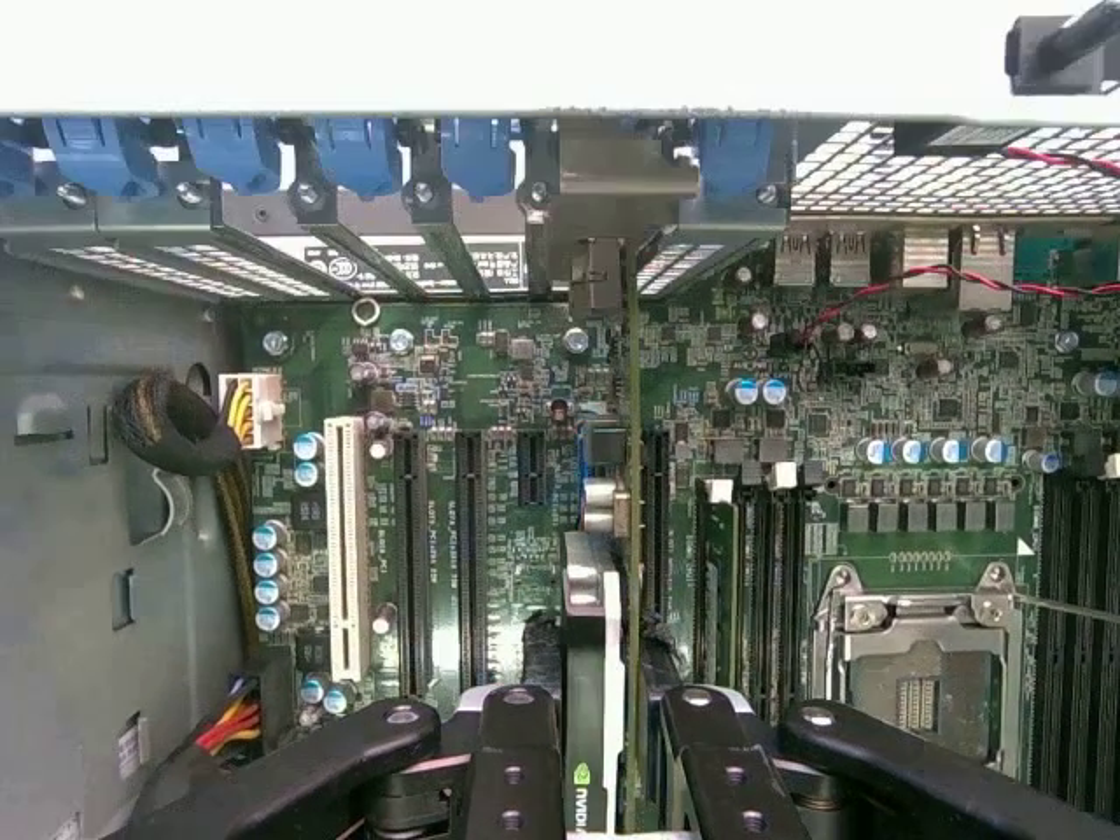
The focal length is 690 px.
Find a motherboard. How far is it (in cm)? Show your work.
Location: (849, 468)
Opposite edges: (253, 467), (1044, 527)
Apparent span = √((1044 − 253)² + (527 − 467)²) = 793 px
Real span ≈ 28.3 cm
Distance = focal length × real span / apparent span = 690 × 28.3 / 793 = 24.6 cm
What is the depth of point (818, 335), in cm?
23.7
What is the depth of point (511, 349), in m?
0.237
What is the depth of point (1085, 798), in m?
0.253
